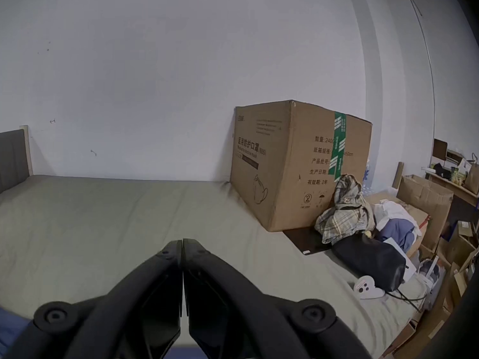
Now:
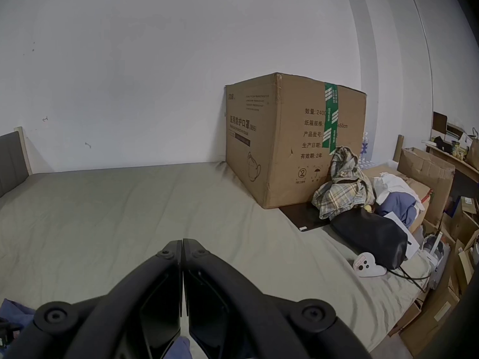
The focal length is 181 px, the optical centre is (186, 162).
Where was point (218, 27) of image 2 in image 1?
[233, 48]
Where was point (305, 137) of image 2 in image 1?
[313, 164]
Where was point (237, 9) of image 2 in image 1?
[252, 31]
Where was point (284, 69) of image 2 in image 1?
[298, 97]
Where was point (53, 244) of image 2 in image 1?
[53, 252]
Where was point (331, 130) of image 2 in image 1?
[337, 158]
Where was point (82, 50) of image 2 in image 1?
[97, 57]
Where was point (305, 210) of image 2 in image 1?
[307, 234]
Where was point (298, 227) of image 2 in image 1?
[302, 251]
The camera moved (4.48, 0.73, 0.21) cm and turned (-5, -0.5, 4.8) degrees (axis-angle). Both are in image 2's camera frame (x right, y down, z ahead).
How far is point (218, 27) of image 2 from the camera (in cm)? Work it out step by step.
Match in image 1: (233, 48)
Lens distortion: too large to triangulate
Depth ≈ 93.1 cm
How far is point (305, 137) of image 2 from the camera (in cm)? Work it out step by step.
Match in image 1: (313, 164)
Lens distortion: too large to triangulate
Depth ≈ 56.0 cm
